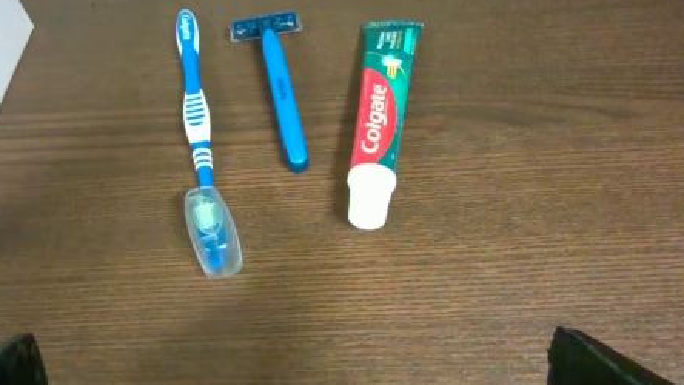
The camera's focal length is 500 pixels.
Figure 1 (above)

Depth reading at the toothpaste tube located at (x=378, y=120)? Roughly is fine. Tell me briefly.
0.24 m or so.
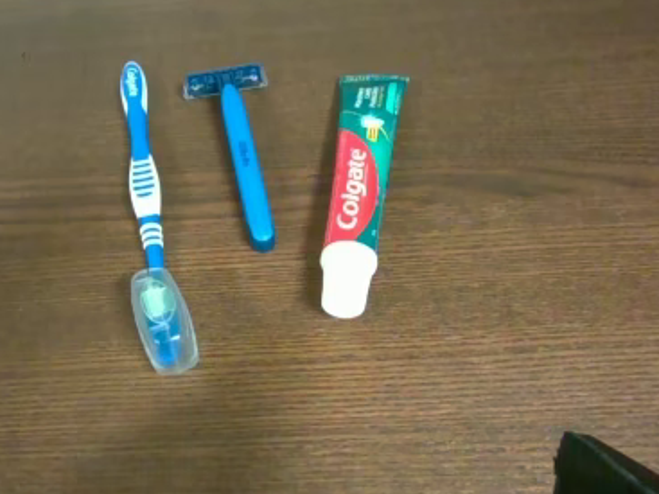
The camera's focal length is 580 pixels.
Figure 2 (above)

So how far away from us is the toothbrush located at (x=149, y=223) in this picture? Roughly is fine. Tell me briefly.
Close to 0.24 m.
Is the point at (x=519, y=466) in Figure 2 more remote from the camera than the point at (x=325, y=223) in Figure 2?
no
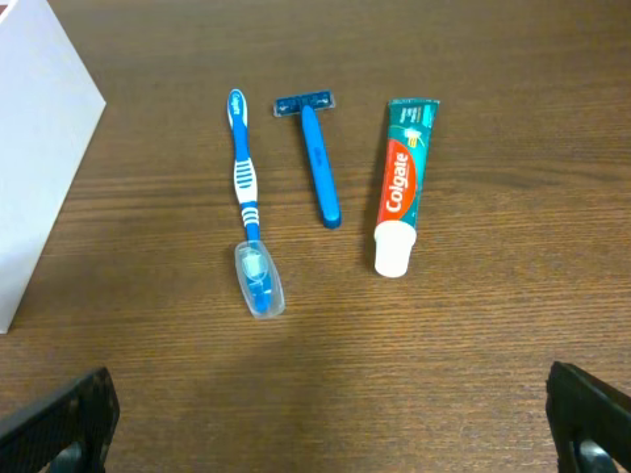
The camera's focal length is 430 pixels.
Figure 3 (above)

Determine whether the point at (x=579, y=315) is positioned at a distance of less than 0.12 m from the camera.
no
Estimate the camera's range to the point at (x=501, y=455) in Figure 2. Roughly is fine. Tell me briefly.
Maybe 0.20 m.
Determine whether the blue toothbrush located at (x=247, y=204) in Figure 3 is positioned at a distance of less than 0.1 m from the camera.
no
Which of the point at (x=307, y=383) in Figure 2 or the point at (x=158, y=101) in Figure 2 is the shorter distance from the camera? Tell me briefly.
Looks like the point at (x=307, y=383) in Figure 2.
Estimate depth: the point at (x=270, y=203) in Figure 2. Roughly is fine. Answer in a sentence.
Its depth is about 0.26 m.
